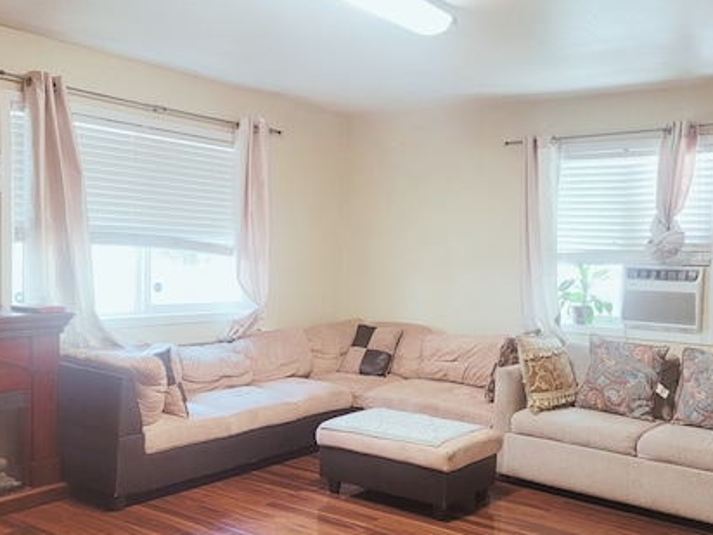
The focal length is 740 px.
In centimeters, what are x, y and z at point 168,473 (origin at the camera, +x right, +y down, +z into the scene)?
(-103, 114, 418)

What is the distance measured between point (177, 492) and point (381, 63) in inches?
111

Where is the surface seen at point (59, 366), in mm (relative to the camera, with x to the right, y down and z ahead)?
(-1643, 558, 4314)

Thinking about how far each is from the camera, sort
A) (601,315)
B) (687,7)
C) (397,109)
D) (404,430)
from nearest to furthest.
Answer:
1. (687,7)
2. (404,430)
3. (601,315)
4. (397,109)

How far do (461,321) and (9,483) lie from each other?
130 inches

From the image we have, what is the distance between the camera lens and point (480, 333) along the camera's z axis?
5.73 meters

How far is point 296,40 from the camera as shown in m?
4.25

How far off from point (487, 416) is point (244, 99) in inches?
115

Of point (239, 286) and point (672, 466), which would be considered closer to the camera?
point (672, 466)

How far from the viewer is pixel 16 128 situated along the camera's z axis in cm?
448

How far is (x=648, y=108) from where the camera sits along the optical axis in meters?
4.91

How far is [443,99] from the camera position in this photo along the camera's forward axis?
5620mm

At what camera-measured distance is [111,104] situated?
16.0 ft

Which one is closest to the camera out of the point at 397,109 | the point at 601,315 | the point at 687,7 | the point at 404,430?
the point at 687,7

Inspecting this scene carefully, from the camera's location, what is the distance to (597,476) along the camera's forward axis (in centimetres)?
401

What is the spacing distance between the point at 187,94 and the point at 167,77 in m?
0.19

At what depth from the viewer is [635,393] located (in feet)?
14.1

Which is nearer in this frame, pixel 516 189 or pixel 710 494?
pixel 710 494

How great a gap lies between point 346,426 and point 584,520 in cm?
142

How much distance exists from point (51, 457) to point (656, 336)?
3800 mm

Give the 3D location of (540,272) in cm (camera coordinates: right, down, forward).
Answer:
(133, 4, 526)

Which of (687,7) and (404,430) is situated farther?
(404,430)

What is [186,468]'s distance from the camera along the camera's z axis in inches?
168
